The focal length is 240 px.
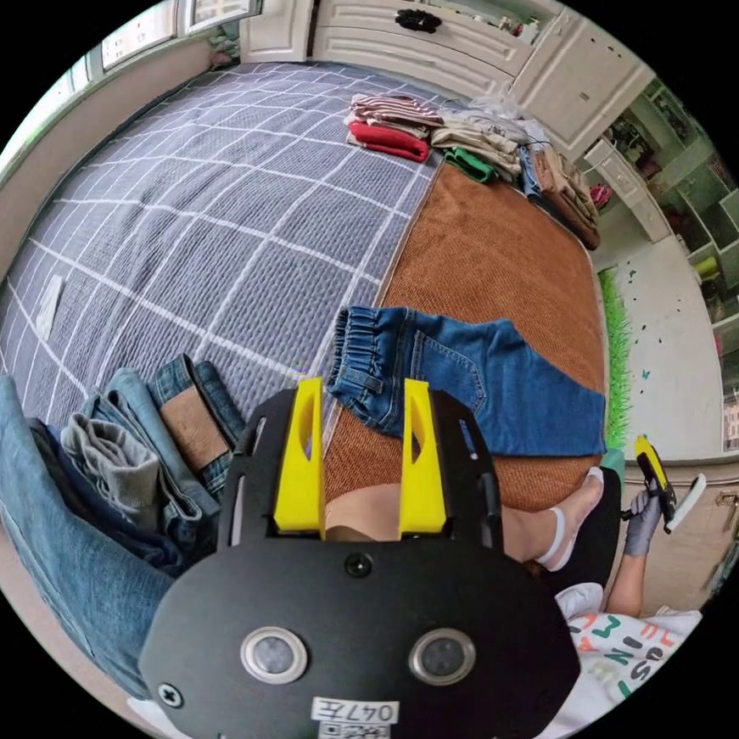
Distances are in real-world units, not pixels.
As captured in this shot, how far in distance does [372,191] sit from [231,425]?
60.3 cm

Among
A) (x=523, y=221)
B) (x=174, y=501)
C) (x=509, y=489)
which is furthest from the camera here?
(x=523, y=221)

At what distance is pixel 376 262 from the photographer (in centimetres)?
44.8

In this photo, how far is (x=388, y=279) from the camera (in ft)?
1.44

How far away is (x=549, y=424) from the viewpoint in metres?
0.43

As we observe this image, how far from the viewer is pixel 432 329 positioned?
0.41m

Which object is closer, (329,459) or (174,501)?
(174,501)

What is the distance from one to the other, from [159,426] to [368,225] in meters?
0.53

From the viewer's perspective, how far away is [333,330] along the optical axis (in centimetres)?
39.1

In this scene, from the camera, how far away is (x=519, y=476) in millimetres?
403

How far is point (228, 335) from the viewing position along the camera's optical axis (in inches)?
13.94

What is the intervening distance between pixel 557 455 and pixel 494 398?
0.24 metres

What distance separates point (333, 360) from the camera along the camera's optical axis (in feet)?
1.23

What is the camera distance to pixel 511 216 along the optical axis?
0.61 metres

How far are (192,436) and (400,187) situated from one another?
721 millimetres

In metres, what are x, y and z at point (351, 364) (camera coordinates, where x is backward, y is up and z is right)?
(-0.339, 0.008, -0.025)

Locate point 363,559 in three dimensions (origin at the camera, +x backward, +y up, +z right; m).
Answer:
(-0.047, -0.046, -0.001)

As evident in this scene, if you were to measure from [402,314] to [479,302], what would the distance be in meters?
0.22

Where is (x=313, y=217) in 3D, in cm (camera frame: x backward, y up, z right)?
(-44.1, 32.3, -11.6)

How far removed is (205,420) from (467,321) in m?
0.50

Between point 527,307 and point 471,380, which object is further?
point 527,307

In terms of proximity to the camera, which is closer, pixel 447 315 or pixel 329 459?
pixel 329 459

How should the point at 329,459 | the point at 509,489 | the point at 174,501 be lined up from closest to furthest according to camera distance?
the point at 174,501
the point at 329,459
the point at 509,489
